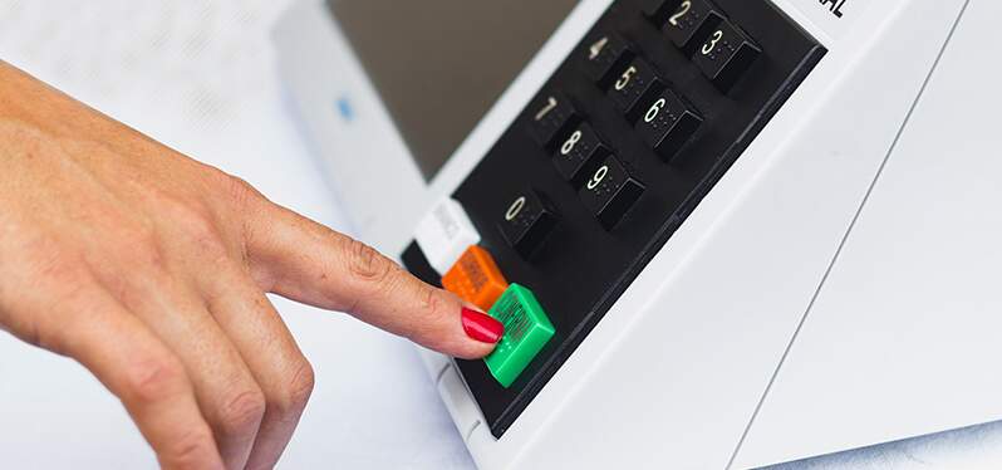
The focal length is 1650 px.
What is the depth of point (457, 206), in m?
0.501
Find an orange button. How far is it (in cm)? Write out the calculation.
Pixel: (476, 278)
Edge pixels: (456, 262), (499, 297)
Apparent size = √((499 − 456)² + (297 − 262)²) = 55 px
Physical size ≈ 1.6 cm
Depth = focal length × physical size ÷ apparent size = 1650 × 1.6 ÷ 55 = 48.0 cm
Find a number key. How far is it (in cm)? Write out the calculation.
Pixel: (610, 192)
Edge pixels: (602, 225), (618, 160)
Apparent size = √((618 − 602)² + (225 − 160)²) = 67 px
Physical size ≈ 1.8 cm
Depth = focal length × physical size ÷ apparent size = 1650 × 1.8 ÷ 67 = 44.3 cm
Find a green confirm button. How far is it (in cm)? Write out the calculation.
Pixel: (517, 333)
Edge pixels: (506, 387), (527, 289)
Apparent size = √((527 − 506)² + (387 − 289)²) = 100 px
Physical size ≈ 2.7 cm
Depth = focal length × physical size ÷ apparent size = 1650 × 2.7 ÷ 100 = 44.5 cm
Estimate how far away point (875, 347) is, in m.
0.432
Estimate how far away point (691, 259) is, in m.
0.417
